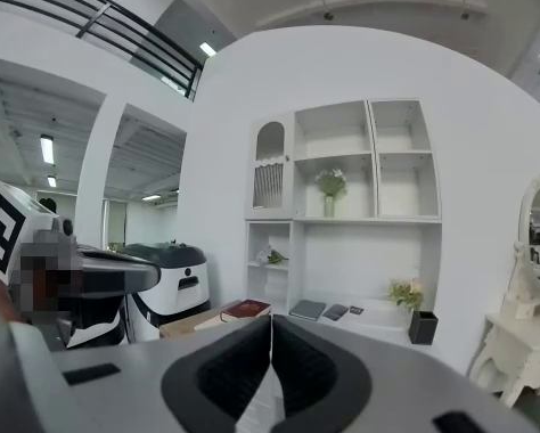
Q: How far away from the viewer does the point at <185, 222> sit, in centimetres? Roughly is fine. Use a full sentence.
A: The estimated depth of the point at <185, 222> from the camera is 172 cm.
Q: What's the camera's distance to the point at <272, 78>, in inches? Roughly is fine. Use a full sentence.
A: The range from the camera to the point at <272, 78> is 54 in.
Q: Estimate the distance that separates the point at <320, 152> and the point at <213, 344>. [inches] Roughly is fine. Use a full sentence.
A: The actual distance between the point at <320, 152> and the point at <213, 344> is close to 47 in.
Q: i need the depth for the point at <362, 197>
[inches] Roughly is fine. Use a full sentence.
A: In camera coordinates, the point at <362, 197> has a depth of 37 in.
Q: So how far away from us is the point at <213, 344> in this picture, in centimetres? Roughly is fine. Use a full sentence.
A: Relative to the camera, the point at <213, 344> sits at a depth of 6 cm.
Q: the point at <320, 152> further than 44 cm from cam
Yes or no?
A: yes
